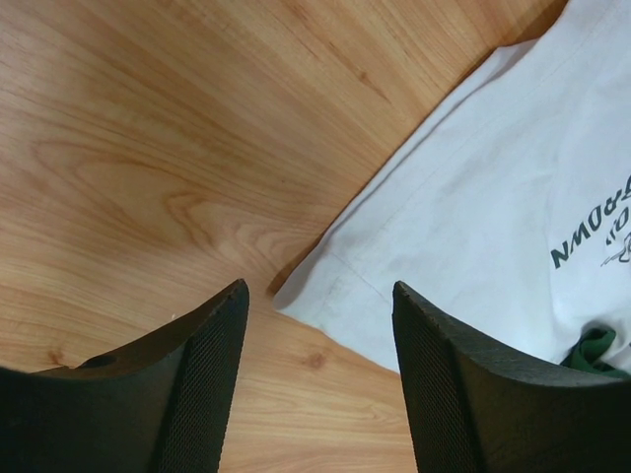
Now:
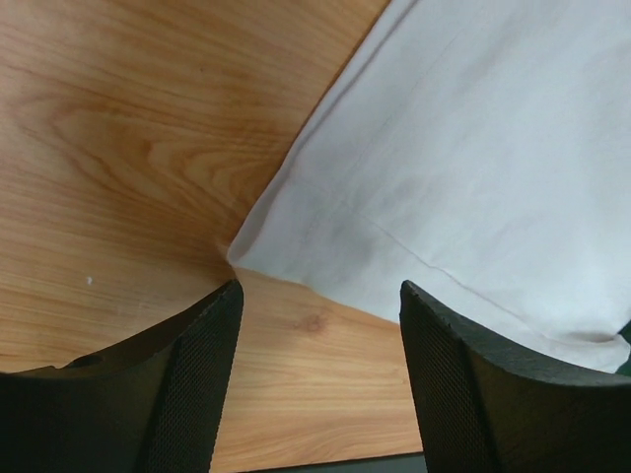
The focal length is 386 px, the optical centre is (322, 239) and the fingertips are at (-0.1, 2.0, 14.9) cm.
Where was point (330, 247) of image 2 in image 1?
[342, 303]
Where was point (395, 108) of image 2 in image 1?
[396, 210]
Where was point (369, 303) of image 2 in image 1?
[362, 346]
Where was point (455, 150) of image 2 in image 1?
[430, 238]
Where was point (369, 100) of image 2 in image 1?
[380, 204]
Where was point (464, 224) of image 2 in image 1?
[433, 289]
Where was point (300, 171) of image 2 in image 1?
[331, 248]
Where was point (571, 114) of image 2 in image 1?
[506, 218]
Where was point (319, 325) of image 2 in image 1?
[320, 362]
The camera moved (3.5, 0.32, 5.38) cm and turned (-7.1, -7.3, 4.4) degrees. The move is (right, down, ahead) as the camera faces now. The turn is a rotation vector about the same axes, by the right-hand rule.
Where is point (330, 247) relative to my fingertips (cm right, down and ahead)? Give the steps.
In image 1: (342, 303)
Lens distortion: small
With the camera's turn undone = (342, 303) rotated by (7.1, 7.3, -4.4) degrees = (394, 252)
Shift in x = 394 - 330 = 64 px
Pixels from centre = 394 - 322 = 72 px
Depth = (focal length · move right - pixels from centre · move ahead) / shift = (386 · 3.5 - 72 · 5.38) / 64 = (1351 - 387.36) / 64 = 963.64 / 64 = 15.1 cm
Right of the camera = (x - centre x) · depth / focal length = (330 - 322) · 15.1 / 386 = 0.3 cm
Down from the camera = (y - centre y) · depth / focal length = (247 - 239) · 15.1 / 386 = 0.3 cm
From the fingertips = (right, down, depth) - fingertips = (0.3, 0.3, 15.1) - (-0.1, 2.0, 14.9) = (0.4, -1.7, 0.2) cm
Would the fingertips close on that exact spot? maybe
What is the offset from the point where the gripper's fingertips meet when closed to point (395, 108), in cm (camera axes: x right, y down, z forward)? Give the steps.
In image 1: (396, 210)
Lens distortion: small
With the camera's turn undone = (396, 210) rotated by (7.1, 7.3, -4.4) degrees = (446, 151)
Shift in x = 446 - 395 = 51 px
Pixels from centre = 446 - 322 = 124 px
Depth = (focal length · move right - pixels from centre · move ahead) / shift = (386 · 3.5 - 124 · 5.38) / 51 = (1351 - 667.12) / 51 = 683.88 / 51 = 13.4 cm
Right of the camera = (x - centre x) · depth / focal length = (395 - 322) · 13.4 / 386 = 2.5 cm
Down from the camera = (y - centre y) · depth / focal length = (108 - 239) · 13.4 / 386 = -4.5 cm
From the fingertips = (right, down, depth) - fingertips = (2.5, -4.5, 13.4) - (-0.1, 2.0, 14.9) = (2.6, -6.5, -1.5) cm
Would the fingertips close on that exact spot? no
